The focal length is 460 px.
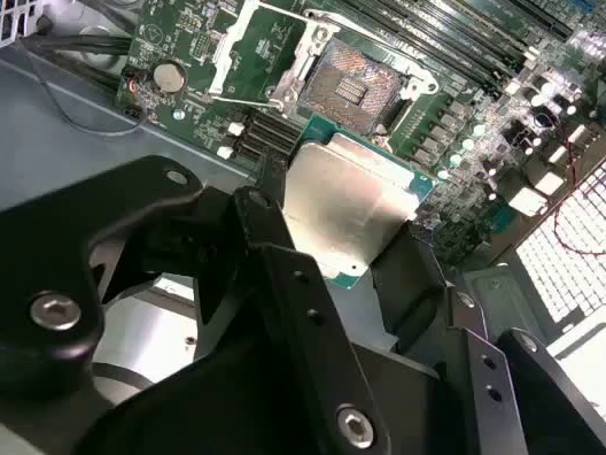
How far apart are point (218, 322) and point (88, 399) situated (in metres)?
0.038

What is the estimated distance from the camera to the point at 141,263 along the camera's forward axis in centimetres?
10.3

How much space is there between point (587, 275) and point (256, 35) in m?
0.256

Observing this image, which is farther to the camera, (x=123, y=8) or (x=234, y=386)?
(x=123, y=8)

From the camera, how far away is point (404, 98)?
0.312 meters

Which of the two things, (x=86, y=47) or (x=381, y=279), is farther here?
(x=86, y=47)

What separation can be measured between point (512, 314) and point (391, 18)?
0.205 meters

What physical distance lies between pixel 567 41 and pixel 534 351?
0.257 m

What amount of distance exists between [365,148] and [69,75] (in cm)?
26.9

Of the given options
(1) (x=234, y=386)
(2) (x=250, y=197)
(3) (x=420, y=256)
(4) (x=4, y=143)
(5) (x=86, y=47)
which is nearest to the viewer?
(1) (x=234, y=386)

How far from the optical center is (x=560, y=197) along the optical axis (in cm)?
31.6

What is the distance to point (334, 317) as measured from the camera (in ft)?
0.272

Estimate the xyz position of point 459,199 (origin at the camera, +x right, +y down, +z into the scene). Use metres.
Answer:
(0.124, -0.022, 0.358)

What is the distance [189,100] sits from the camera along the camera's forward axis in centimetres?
32.1

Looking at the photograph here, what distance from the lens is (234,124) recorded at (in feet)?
1.026

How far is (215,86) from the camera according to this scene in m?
0.263

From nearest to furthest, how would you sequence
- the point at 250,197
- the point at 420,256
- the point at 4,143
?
1. the point at 250,197
2. the point at 420,256
3. the point at 4,143

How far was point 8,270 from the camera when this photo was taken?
66mm

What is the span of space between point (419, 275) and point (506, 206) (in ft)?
0.837

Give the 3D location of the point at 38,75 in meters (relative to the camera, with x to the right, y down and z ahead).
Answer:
(-0.172, -0.099, 0.296)

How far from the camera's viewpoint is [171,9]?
28.7 centimetres

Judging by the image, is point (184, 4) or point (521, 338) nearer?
point (521, 338)

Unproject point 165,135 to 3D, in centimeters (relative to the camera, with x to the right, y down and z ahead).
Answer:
(-10.0, -6.8, 33.4)
